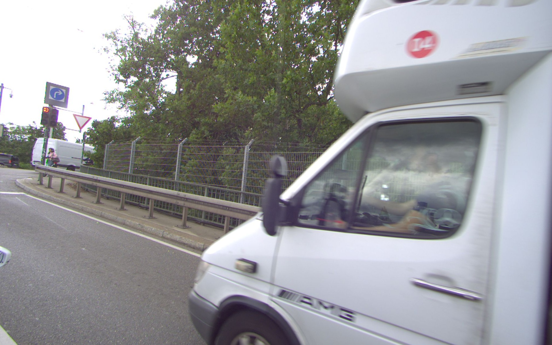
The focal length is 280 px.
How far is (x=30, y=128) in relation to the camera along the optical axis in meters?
46.8

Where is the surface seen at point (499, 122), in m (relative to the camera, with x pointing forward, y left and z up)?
(1.27, -1.00, 0.25)

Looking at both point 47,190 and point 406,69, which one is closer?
point 406,69

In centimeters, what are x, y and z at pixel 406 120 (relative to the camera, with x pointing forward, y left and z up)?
(144, -66, 29)

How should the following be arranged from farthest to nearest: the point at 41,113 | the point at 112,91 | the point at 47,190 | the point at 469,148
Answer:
1. the point at 112,91
2. the point at 41,113
3. the point at 47,190
4. the point at 469,148

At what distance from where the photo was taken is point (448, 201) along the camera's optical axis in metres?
1.56

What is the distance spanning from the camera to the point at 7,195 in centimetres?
916

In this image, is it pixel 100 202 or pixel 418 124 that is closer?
pixel 418 124

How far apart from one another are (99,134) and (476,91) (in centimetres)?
1956

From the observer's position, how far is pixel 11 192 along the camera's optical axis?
9.96 m

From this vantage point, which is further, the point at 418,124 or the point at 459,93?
the point at 418,124

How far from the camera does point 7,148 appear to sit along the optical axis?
4010cm

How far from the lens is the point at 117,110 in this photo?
1991 centimetres

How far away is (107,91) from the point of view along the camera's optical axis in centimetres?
1946

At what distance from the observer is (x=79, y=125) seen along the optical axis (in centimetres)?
1461

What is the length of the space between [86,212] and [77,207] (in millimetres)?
608

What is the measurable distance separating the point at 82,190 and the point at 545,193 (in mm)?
14027

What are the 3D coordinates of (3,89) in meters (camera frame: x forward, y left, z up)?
(22.50, 21.73, 6.95)

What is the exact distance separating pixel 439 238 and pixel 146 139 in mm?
12607

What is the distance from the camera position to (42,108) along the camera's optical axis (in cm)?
1348

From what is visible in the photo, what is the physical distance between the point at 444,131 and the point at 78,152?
2782cm

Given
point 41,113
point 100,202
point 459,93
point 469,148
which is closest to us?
point 459,93

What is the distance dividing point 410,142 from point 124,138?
1889 cm
